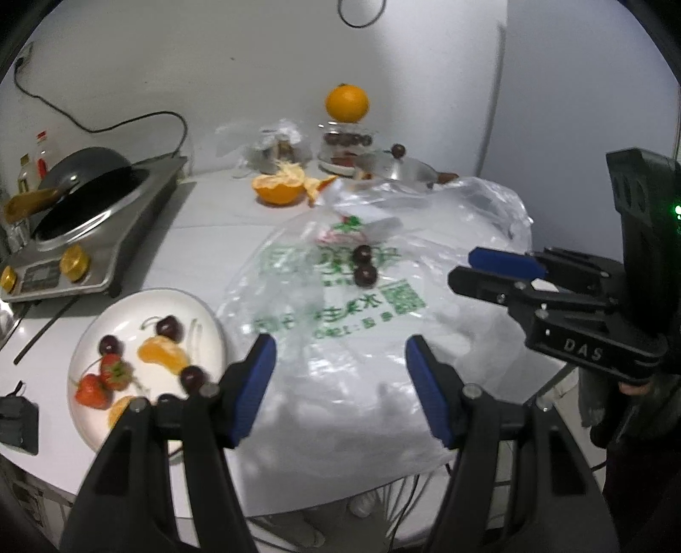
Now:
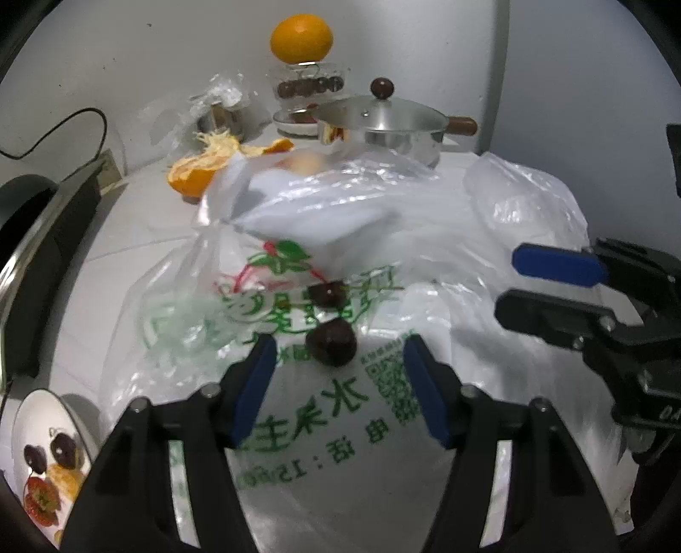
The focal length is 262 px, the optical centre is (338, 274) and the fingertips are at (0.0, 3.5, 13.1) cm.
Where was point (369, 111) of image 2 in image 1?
[388, 165]
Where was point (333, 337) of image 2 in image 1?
[366, 275]
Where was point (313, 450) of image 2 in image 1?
[354, 322]
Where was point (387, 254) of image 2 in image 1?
[395, 241]
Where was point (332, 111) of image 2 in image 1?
[364, 161]
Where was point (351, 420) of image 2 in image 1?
[373, 311]
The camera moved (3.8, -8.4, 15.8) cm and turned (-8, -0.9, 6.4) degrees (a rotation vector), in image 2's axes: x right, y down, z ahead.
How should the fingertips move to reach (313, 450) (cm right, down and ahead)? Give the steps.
Same point in image 1: (354, 322)
Lens distortion: too large to triangulate
Depth ≈ 11.5 cm
Right of the camera ≈ -1.3 cm
Down from the camera ≈ 9.3 cm
Offset = (right, down, depth) − fingertips = (-1.3, 9.3, 11.5) − (0.0, 3.5, 13.1) = (-1.3, 5.8, -1.6) cm
Is that point where the fingertips would close? no
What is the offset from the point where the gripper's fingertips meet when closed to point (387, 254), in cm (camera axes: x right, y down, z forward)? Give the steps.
Same point in image 1: (395, 241)
Lens distortion: small
Without the rotation = (395, 241) rotated by (8, 0.9, -6.4) degrees = (395, 196)
Parallax in y = 196 − 254 = -58 px
Pixels from centre = 196 − 274 = -78 px
Depth = (focal length × move down − pixels from centre × move ahead) / parallax = (262 × (-8.4) − (-78) × 15.8) / (-58) = (-2200.8 − (-1232.4)) / (-58) = -968.4 / (-58) = 16.7 cm
Right of the camera = (x − centre x) × depth / focal length = (387 − 338) × 16.7 / 262 = 3.1 cm
Down from the camera = (y − centre y) × depth / focal length = (254 − 274) × 16.7 / 262 = -1.3 cm
Offset = (right, down, depth) − fingertips = (3.1, -1.3, 16.7) − (0.0, 3.5, 13.1) = (3.1, -4.8, 3.6) cm
Is that point where the fingertips would close? no
